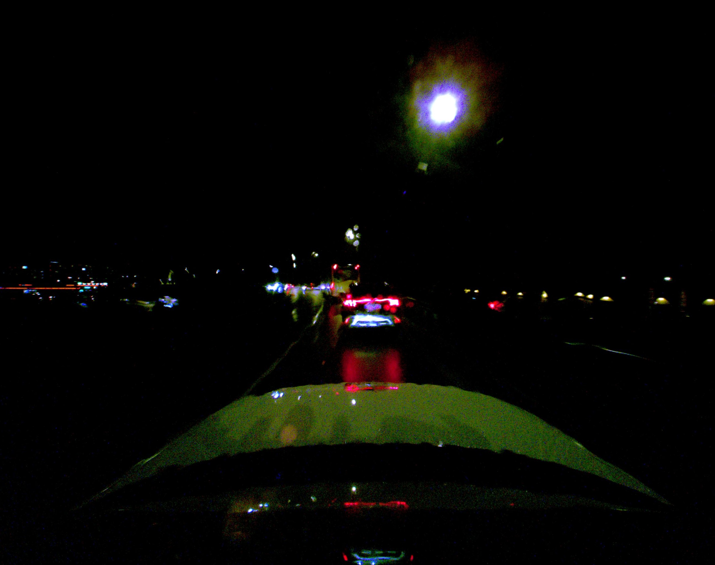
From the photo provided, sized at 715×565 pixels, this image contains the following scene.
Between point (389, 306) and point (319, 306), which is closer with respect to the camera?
point (389, 306)

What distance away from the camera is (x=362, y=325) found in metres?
6.96

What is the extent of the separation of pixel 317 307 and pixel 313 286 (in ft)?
136

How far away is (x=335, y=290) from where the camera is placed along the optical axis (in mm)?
22016

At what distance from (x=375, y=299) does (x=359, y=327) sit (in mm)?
832

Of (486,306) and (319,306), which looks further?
(319,306)

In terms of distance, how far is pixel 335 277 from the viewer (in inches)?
867

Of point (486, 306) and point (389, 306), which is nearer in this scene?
point (389, 306)

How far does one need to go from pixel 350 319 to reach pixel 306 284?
52.2 meters

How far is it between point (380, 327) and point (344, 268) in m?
15.5

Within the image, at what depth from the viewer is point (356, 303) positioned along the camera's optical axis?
23.0ft

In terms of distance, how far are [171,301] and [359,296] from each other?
11.4m

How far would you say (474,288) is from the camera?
9833 millimetres

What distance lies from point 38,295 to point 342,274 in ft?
53.9

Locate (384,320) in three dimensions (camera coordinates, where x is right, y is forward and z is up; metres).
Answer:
(0.57, 6.99, -1.02)

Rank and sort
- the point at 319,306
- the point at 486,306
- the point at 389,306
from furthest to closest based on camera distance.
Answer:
the point at 319,306 > the point at 486,306 > the point at 389,306

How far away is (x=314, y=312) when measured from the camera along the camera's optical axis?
47.1 feet

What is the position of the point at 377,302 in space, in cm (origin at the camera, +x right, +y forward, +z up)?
(39, 706, -55)

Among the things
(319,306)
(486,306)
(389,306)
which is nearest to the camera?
(389,306)

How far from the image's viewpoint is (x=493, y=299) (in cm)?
911

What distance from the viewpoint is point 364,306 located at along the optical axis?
700cm

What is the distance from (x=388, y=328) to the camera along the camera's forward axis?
701cm

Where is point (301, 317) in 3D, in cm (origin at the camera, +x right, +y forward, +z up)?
(-276, 1201, -162)
